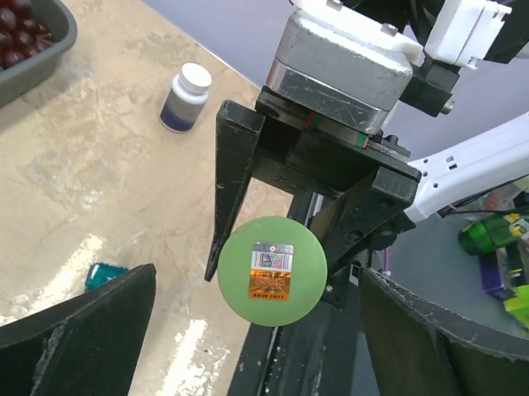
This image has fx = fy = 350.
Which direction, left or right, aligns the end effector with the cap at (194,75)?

left

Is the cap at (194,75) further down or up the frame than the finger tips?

Up.

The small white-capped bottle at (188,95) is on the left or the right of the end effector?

left

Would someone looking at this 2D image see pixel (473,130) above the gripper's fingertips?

Yes.

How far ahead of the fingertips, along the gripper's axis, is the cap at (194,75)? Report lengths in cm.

33.7

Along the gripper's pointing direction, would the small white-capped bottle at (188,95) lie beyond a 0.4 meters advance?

No.

